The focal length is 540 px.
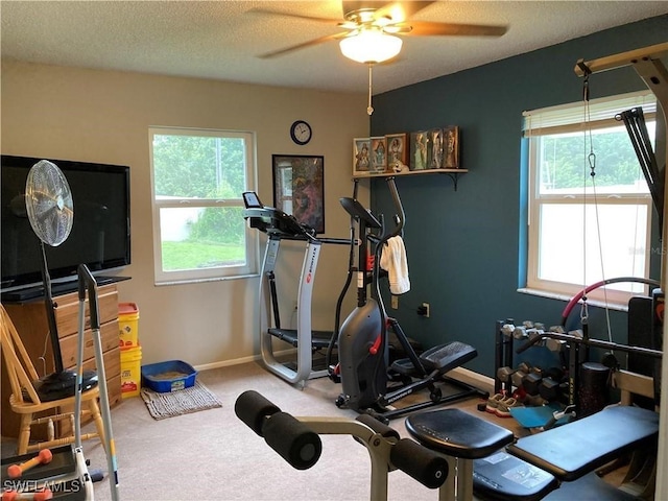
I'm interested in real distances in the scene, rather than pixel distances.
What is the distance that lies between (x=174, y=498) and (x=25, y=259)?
159 centimetres

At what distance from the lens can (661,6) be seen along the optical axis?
8.86ft

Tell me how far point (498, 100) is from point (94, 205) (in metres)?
2.83

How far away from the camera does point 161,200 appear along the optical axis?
4184mm

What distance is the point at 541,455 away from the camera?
1754 mm

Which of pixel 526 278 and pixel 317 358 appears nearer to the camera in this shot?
pixel 526 278

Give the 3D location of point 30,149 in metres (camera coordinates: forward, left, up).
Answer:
(3.60, 2.02, 0.67)

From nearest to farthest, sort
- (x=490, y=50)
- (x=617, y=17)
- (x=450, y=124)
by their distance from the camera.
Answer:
(x=617, y=17) → (x=490, y=50) → (x=450, y=124)

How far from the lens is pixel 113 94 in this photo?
12.8 ft

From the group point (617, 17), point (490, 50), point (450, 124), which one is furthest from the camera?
point (450, 124)

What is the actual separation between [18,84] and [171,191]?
4.04 feet

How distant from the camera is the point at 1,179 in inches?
115

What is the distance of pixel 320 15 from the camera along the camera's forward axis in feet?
8.96

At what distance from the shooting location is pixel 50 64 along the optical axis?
142 inches

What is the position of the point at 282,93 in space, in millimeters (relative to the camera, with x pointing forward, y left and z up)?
(4570, 438, 1331)

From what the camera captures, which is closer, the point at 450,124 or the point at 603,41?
the point at 603,41

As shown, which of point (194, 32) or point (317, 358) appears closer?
point (194, 32)

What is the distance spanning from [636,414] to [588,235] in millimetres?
1397

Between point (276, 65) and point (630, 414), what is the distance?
9.80ft

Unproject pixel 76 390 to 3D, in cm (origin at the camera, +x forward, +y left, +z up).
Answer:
(232, 110, -60)

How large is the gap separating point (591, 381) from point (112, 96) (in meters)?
3.62

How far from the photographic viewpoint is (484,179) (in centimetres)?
391

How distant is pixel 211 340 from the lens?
444 centimetres
